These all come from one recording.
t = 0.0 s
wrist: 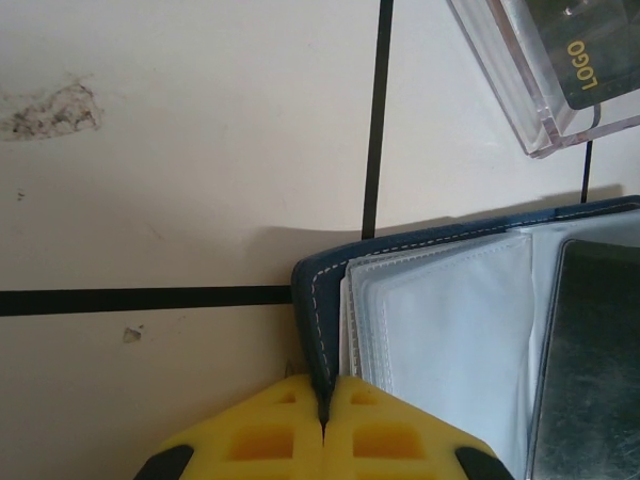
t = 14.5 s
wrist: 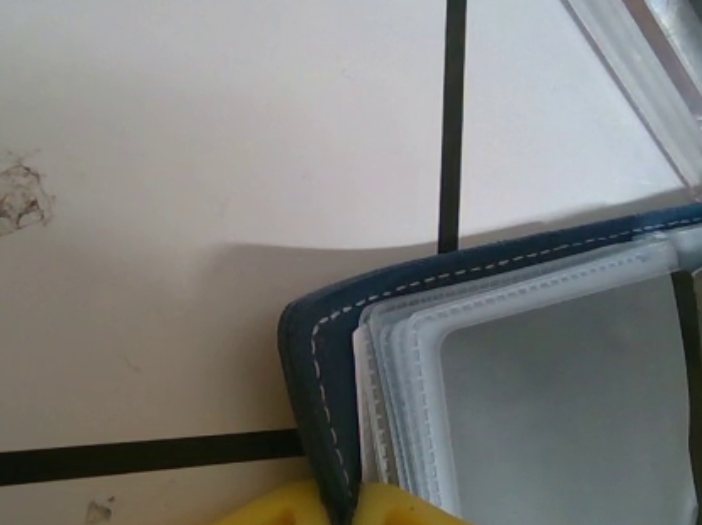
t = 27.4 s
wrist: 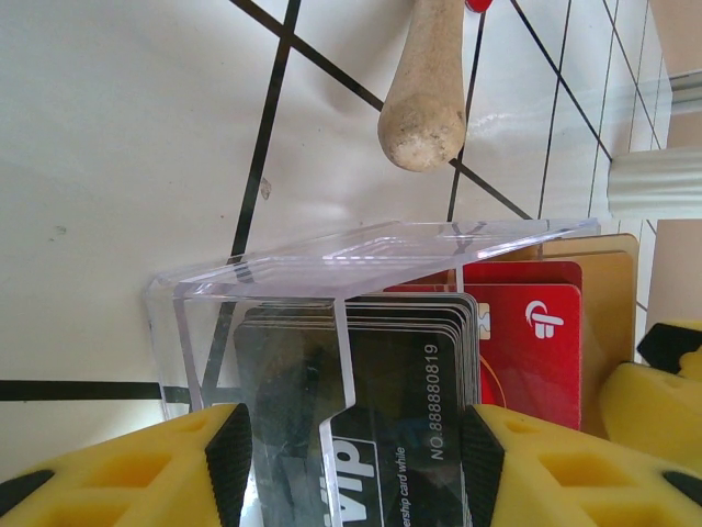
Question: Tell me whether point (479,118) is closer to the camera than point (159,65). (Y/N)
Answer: N

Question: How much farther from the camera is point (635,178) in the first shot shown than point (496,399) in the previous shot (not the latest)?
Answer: 78 millimeters

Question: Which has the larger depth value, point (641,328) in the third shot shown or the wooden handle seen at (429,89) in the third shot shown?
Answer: point (641,328) in the third shot shown

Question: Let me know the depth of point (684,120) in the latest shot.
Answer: around 596 millimeters

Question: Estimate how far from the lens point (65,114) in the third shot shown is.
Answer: around 85 millimeters

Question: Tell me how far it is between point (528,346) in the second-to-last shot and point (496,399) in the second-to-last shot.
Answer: around 10 millimeters

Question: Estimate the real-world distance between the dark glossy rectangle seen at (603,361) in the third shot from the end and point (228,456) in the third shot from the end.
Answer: around 123 millimeters

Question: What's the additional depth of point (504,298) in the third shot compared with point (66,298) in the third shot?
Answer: around 33 millimeters

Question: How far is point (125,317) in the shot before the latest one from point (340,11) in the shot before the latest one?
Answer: around 52 millimeters

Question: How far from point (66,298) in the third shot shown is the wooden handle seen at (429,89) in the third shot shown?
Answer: around 93 millimeters

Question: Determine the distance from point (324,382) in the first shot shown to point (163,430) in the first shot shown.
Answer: around 32 millimeters

